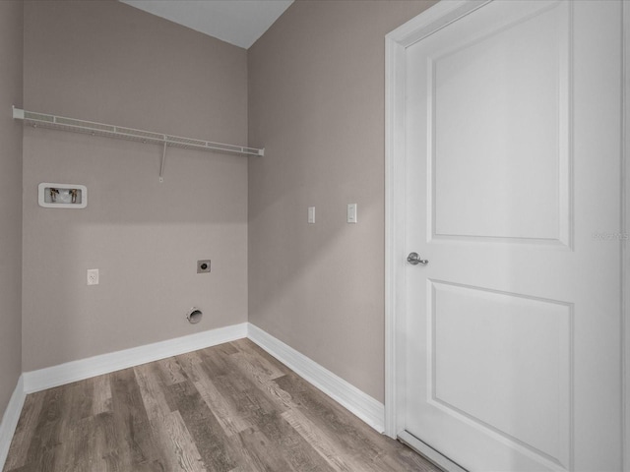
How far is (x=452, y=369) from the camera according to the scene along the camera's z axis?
1.40 m

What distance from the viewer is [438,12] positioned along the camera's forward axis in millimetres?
1339

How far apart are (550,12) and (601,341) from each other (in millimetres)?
1094

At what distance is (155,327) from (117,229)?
2.58ft

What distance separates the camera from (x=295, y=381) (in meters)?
2.12

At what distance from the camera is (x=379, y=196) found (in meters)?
1.63

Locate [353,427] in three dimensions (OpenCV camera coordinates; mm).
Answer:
(200, 986, 1654)

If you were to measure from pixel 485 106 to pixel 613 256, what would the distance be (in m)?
0.68

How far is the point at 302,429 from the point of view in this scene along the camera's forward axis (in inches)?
64.3

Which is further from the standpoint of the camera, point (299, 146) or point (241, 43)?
point (241, 43)

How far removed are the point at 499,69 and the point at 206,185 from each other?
2153mm

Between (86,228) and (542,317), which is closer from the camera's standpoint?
(542,317)

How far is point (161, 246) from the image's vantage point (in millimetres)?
2467

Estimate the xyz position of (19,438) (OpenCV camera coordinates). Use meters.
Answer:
(-1.43, 0.98, 1.56)

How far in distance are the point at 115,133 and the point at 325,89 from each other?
4.41ft

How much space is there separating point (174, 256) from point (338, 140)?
157cm

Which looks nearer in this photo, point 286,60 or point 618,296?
point 618,296

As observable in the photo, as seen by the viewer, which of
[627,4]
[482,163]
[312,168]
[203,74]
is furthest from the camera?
[203,74]

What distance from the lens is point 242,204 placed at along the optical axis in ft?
9.39

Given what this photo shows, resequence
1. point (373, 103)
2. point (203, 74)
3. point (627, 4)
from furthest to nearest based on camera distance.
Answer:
point (203, 74) > point (373, 103) > point (627, 4)

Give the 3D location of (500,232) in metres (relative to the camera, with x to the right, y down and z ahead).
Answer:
(0.71, -0.01, 1.23)

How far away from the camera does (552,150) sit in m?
1.09

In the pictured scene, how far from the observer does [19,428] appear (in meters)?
1.63
